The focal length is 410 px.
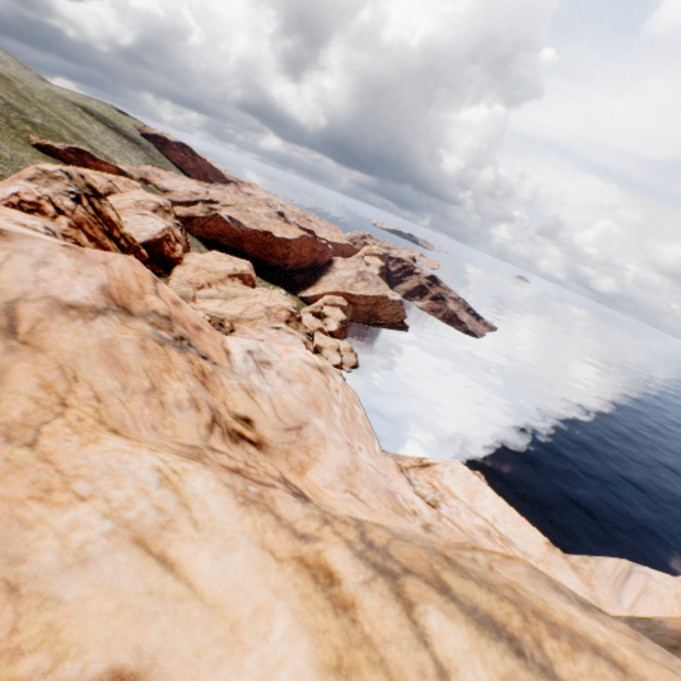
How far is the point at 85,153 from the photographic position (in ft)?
205

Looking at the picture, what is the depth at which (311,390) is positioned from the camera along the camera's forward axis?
45.2 ft

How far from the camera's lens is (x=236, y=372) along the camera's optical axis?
35.6 feet

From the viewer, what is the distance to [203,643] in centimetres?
404

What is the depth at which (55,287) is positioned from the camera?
716 cm

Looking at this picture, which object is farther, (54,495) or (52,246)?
(52,246)

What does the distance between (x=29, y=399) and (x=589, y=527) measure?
61942 mm

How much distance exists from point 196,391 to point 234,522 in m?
3.63

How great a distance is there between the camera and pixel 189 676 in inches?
147

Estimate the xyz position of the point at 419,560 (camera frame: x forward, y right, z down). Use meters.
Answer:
(5.91, 1.09, 3.09)

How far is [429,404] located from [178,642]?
207ft

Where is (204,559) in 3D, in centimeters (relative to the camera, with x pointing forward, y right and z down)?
(485, -162, 258)

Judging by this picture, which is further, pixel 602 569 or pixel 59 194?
pixel 59 194

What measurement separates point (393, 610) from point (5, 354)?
628 cm

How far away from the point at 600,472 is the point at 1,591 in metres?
79.3

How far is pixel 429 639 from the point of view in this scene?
189 inches

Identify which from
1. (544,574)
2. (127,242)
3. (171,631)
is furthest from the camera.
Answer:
(127,242)

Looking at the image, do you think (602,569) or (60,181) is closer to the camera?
(602,569)

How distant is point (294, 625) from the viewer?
15.2ft

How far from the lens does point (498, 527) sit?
46.8 feet

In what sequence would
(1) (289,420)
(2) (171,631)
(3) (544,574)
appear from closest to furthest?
(2) (171,631), (3) (544,574), (1) (289,420)

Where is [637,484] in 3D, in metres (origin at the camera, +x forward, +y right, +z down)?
(68.66, 47.51, 23.00)

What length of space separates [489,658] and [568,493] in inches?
2455
